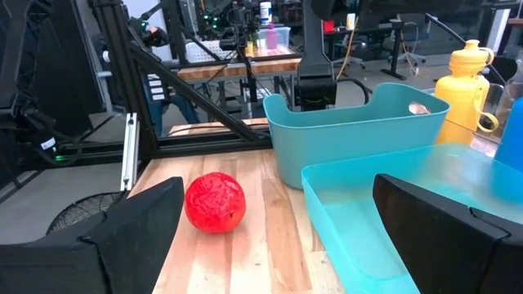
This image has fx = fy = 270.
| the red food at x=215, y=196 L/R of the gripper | Left |
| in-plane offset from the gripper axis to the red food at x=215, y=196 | Left by 2.6 in, down by 4.6 in |
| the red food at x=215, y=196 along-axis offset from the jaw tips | 7.4 in |
